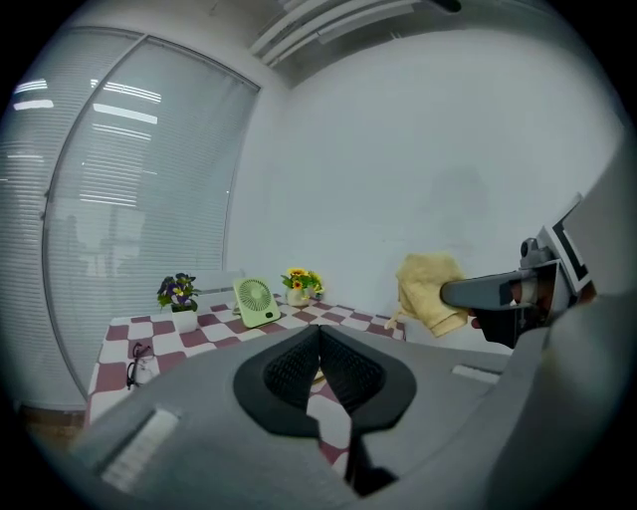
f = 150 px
<question>I'd like the distance from the camera to the spot at pixel (330, 279). Use centimeters. Round it.</question>
<answer>around 70cm</answer>
<question>How far into the scene is the spot at pixel (251, 246), counting from the camera? Use centimeters. Round it.</question>
<answer>around 100cm</answer>
<question>What's the distance to the spot at pixel (285, 191) from the camera position? Use centimeters. Round it.</question>
<answer>around 92cm</answer>
<question>What distance is the spot at pixel (218, 190) from the camera at? Use centimeters. Round it.</question>
<answer>around 79cm</answer>
<question>Distance to the spot at pixel (265, 127) exceeds distance to the spot at pixel (299, 319) by how much? Use centimeters. Round it.</question>
<answer>around 46cm</answer>
<question>Estimate the camera's range to the spot at pixel (387, 270). Use centimeters. Round it.</question>
<answer>around 56cm</answer>
<question>Between the spot at pixel (218, 190) and the spot at pixel (251, 246), what's the distance? Use centimeters. Round it.</question>
<answer>around 43cm</answer>
